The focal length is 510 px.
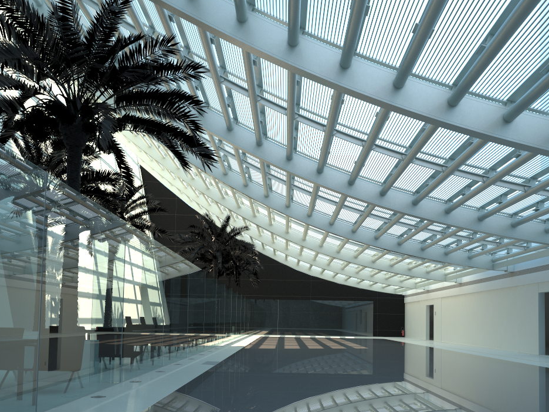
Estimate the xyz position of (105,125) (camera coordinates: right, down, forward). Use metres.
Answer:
(-2.57, -1.19, 8.14)

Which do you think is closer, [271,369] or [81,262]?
[81,262]

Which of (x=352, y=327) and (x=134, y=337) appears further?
(x=352, y=327)

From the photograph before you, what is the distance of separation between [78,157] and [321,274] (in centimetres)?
3052

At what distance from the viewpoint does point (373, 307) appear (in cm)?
3842

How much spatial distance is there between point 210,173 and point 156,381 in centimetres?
1365

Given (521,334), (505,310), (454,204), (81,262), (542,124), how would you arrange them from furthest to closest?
(505,310) > (521,334) > (454,204) > (542,124) > (81,262)

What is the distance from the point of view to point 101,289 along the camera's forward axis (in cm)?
732

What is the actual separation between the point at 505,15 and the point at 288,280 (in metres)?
33.0

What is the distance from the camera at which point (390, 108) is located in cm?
908

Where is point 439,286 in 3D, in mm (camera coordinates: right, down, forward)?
(9798, 4756, 29957)

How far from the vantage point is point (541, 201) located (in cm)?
1318

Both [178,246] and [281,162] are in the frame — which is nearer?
[281,162]

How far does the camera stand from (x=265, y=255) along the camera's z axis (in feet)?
128

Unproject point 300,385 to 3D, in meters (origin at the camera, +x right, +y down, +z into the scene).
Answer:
(0.44, 3.05, 8.41)

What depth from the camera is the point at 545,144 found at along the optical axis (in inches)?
344

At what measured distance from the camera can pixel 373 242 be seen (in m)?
20.7

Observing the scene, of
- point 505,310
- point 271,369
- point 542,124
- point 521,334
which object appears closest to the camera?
point 542,124

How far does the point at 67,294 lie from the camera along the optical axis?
6.19m

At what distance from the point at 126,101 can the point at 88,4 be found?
4.72 metres

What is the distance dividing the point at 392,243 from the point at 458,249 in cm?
268

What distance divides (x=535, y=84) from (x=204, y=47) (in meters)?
6.26

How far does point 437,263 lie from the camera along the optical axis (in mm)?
23558
